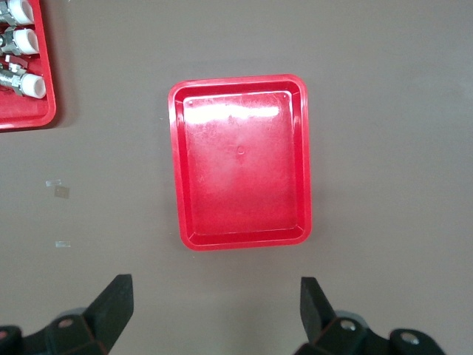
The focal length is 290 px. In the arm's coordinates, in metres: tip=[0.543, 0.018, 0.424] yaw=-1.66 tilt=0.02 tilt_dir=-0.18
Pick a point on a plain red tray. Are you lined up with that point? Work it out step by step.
Plain red tray: at (240, 129)
Where the gripper would land: (230, 188)
Error right in the picture ≈ 0.021 m
Error up in the picture ≈ 0.120 m
Picture right, in the arm's axes = (cos(yaw), sin(yaw)) = (cos(-1.66), sin(-1.66)) = (-0.089, -0.996)
Picture up, in the arm's axes = (-sin(yaw), cos(yaw)) = (0.996, -0.089)
Move = error right × picture right + error up × picture up = 0.021 × (-0.089, -0.996) + 0.120 × (0.996, -0.089) = (0.118, -0.032) m
New position = tip + move = (0.543, 0.018) + (0.118, -0.032) = (0.661, -0.014) m
Length of the move = √(0.118² + (-0.032)²) = 0.122 m
Lined up (within 0.02 m)? 0.122 ≥ 0.02, so no
